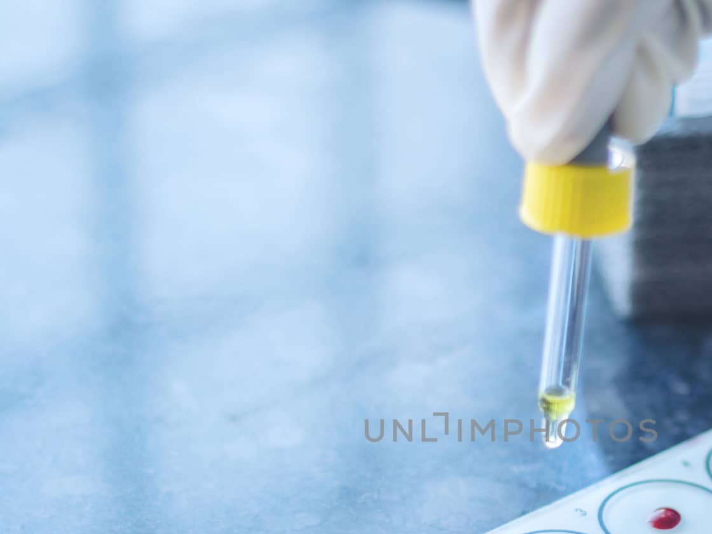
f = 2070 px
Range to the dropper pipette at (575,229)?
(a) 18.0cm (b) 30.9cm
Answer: (b) 30.9cm
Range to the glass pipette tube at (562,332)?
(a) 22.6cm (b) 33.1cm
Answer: (b) 33.1cm
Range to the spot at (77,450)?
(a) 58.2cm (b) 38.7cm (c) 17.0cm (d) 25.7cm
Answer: (b) 38.7cm
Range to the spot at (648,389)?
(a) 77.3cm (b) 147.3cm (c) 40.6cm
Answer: (c) 40.6cm
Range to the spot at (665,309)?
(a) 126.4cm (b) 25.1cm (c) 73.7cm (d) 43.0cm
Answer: (d) 43.0cm
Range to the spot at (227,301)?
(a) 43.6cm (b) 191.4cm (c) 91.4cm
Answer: (a) 43.6cm
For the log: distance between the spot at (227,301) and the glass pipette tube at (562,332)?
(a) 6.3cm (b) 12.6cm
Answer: (b) 12.6cm
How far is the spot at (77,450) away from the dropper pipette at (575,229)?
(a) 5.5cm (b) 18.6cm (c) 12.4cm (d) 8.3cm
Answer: (c) 12.4cm
